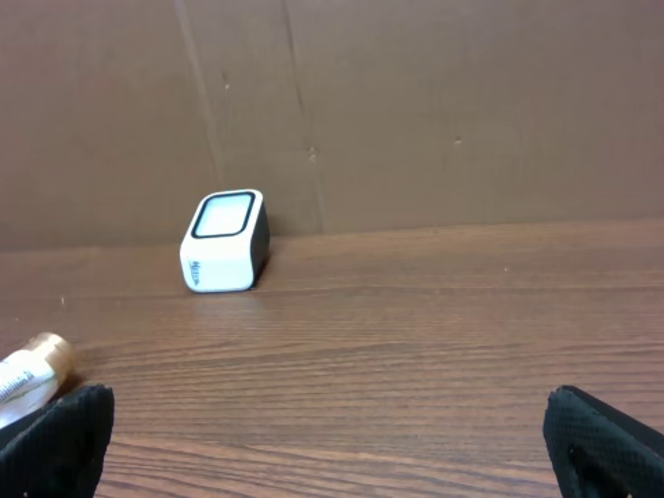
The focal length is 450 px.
How much distance separates the camera from the brown cardboard wall at column 440, row 111, in inches?
=> 22.0
Work out how far the point at column 90, row 40 is from the camera's viewpoint. I need it in inches.
=> 24.3
The scanner at column 226, row 241 is how far from the camera, in inches?
=> 20.7
How far away from the viewer does the point at column 627, row 86 sit, in inches?
=> 19.8
Give me the depth of the point at column 364, row 38. I need it in inches.
=> 21.2
Please report the distance between the lens and the point at column 195, row 235. I need it in inches.
=> 21.4
Figure out the depth difference between the point at column 22, row 305 and the closer point at column 347, row 394
I need it in inches.
=> 9.2
Let me know the depth of the point at column 111, row 230. I need it in inches.
=> 29.9
